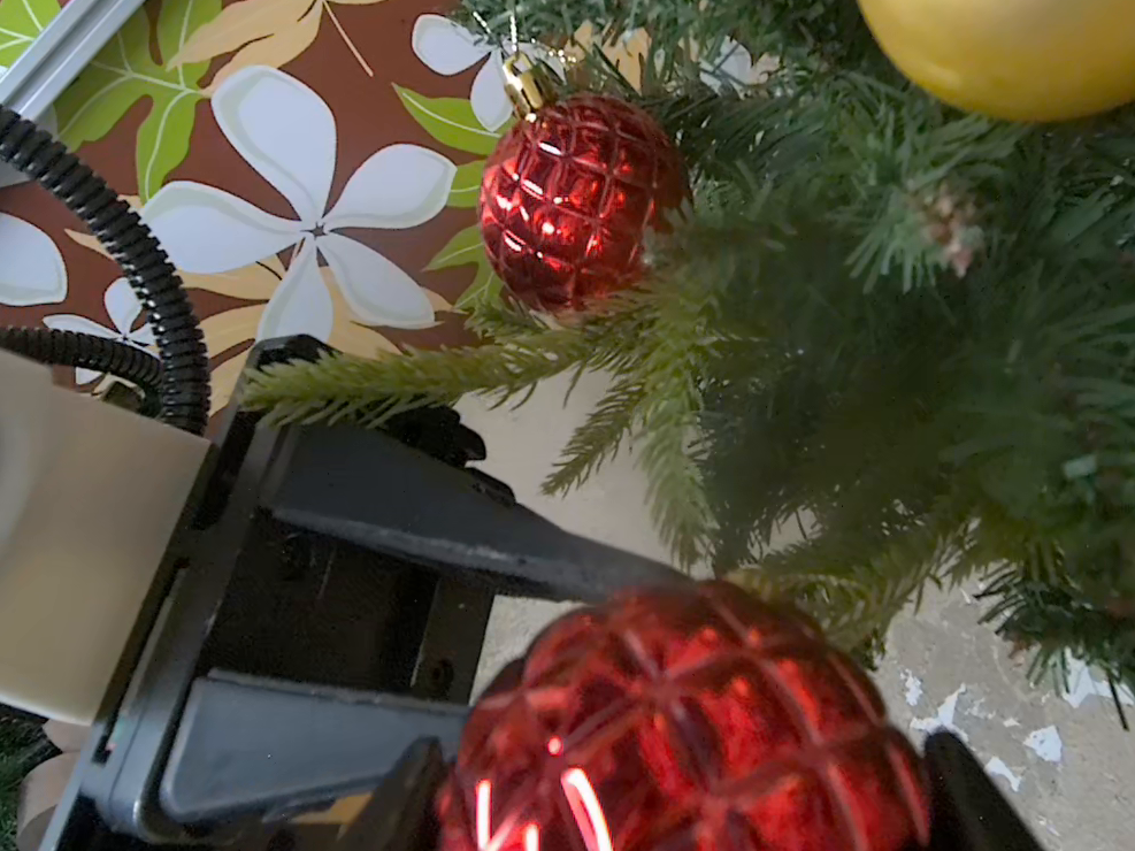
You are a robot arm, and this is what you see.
[request] How much jaw opening does the red ball located at (582, 181) require? Give it in inches.
[reply] Approximately 2.0 inches.
[request] Pick the nearer of the faceted red ornament located at (682, 803) and the red ball located at (582, 181).
[reply] The faceted red ornament is nearer.
